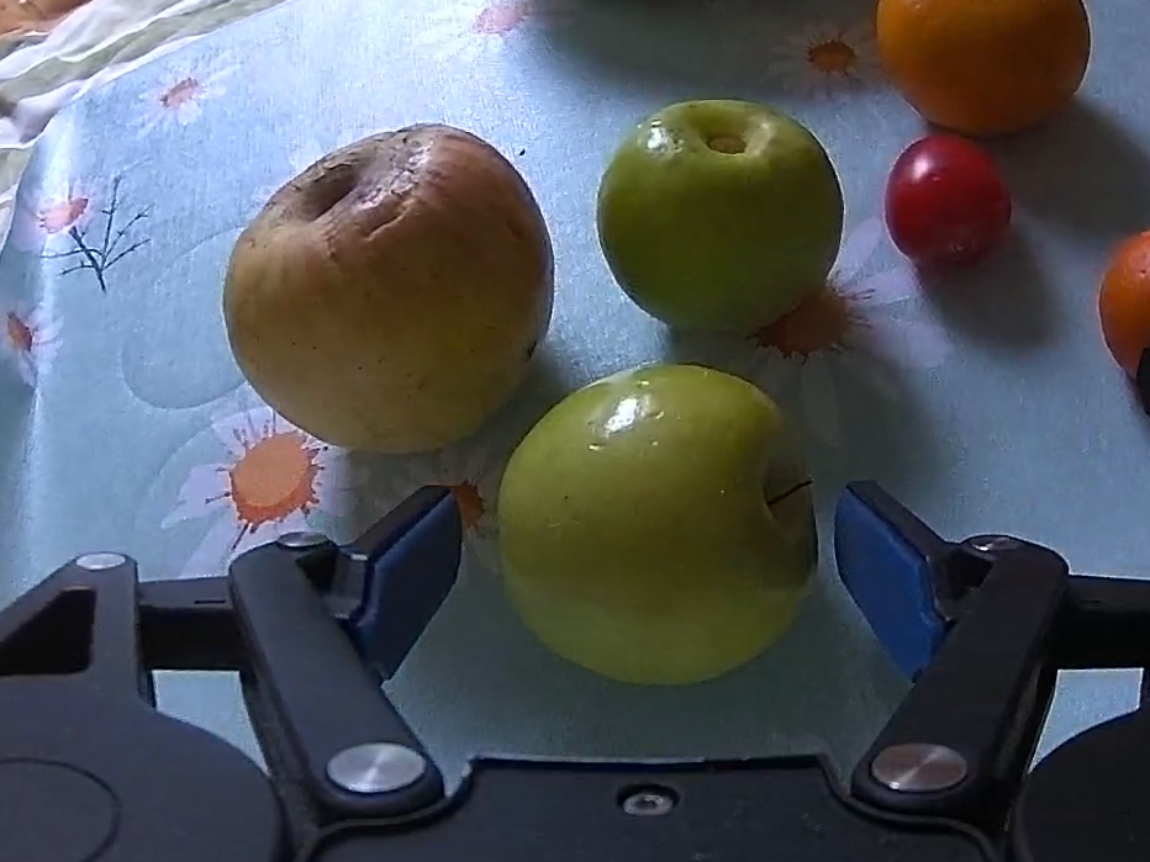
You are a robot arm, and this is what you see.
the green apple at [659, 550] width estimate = 5.0 cm.
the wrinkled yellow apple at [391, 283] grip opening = 7.0 cm.
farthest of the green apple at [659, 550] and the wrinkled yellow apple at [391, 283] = The wrinkled yellow apple.
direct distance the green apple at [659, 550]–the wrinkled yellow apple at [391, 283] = 7.4 cm.
